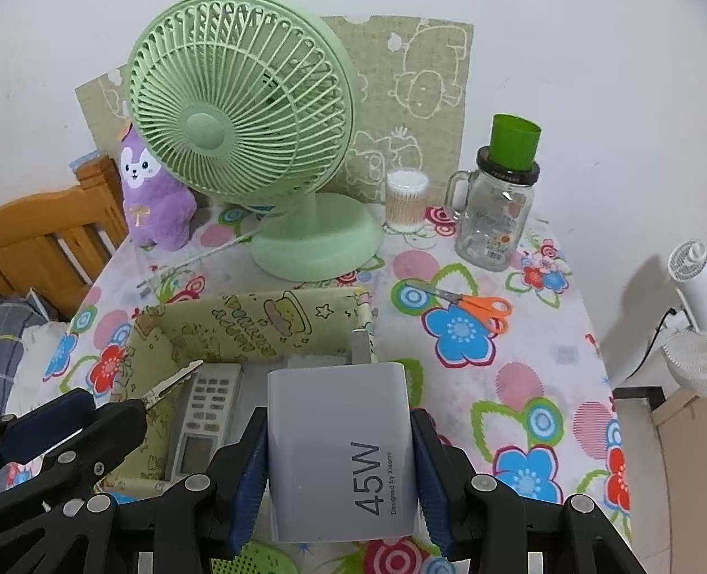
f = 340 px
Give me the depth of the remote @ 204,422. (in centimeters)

25.4cm

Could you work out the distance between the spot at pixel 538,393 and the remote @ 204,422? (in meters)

0.314m

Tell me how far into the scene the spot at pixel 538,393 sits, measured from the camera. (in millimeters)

291mm

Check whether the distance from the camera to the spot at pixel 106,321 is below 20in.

Yes

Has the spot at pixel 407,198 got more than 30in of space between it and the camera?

No

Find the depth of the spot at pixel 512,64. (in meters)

0.340m

